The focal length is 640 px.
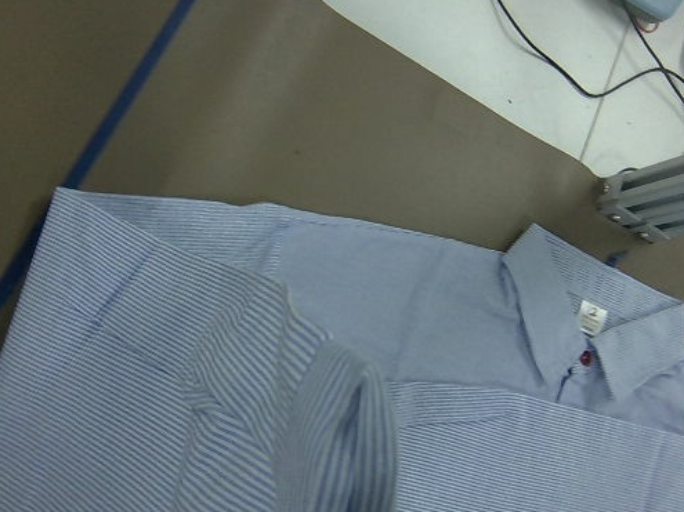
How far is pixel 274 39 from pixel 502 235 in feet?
0.76

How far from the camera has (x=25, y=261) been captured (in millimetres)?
391

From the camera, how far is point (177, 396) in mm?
379

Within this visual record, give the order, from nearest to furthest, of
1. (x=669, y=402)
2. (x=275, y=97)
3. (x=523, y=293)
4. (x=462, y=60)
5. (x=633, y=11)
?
(x=275, y=97)
(x=523, y=293)
(x=669, y=402)
(x=462, y=60)
(x=633, y=11)

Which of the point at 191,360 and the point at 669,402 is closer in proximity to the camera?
the point at 191,360

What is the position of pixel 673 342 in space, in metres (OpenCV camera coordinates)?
(0.281, 0.074, 0.547)

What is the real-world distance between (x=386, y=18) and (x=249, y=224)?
30.0 centimetres

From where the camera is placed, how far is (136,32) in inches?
17.09

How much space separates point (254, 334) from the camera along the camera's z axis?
0.34m

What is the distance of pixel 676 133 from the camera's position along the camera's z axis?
0.74m

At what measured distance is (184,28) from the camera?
17.56 inches

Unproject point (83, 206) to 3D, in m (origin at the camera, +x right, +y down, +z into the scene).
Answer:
(-0.162, -0.031, 0.401)

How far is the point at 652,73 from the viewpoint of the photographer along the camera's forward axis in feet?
2.42

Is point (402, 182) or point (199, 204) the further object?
point (402, 182)

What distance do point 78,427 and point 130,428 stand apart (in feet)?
0.10

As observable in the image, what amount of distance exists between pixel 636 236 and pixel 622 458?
0.19 metres

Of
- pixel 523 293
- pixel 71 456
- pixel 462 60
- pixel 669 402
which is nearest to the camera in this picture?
pixel 71 456

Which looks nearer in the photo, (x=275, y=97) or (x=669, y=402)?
(x=275, y=97)

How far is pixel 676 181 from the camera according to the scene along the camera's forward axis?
470 millimetres

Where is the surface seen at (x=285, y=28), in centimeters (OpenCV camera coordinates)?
(-4.2, -16.9, 47.2)

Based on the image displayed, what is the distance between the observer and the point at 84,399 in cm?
37.9

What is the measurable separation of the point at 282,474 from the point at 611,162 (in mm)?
620

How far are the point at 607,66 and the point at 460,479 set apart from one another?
49.4cm
